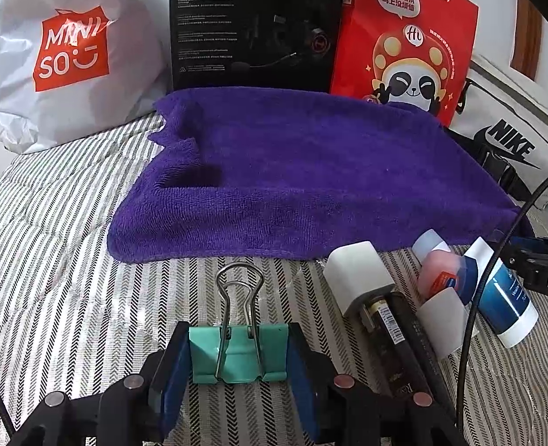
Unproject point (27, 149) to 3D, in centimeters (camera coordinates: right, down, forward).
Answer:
(-29.8, -10.8, 22.5)

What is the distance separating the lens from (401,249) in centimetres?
17.5

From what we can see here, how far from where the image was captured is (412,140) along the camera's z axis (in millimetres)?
318

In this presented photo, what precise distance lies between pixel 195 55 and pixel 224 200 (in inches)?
9.82

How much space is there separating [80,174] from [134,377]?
0.697 ft

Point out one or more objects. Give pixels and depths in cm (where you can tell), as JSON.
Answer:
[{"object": "striped bedcover", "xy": [44, 264], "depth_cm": 12.8}, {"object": "white block", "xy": [357, 273], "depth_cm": 12.6}, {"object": "purple towel", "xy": [309, 183]}, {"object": "teal binder clip", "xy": [207, 354], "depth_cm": 9.8}, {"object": "Miniso bag", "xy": [75, 50]}]

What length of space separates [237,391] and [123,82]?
30.5 centimetres

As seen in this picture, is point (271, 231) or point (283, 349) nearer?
point (283, 349)

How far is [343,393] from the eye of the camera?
6.6cm

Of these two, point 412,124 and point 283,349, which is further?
point 412,124

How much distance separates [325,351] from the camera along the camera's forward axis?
117mm

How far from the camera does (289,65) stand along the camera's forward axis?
30.9 centimetres

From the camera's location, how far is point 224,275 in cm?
14.2

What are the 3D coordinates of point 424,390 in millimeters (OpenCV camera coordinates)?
(69, 68, 87)

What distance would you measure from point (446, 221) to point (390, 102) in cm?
23.9

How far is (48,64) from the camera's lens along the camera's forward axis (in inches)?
6.51

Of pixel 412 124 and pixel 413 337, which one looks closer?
pixel 413 337

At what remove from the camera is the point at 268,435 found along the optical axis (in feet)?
0.281
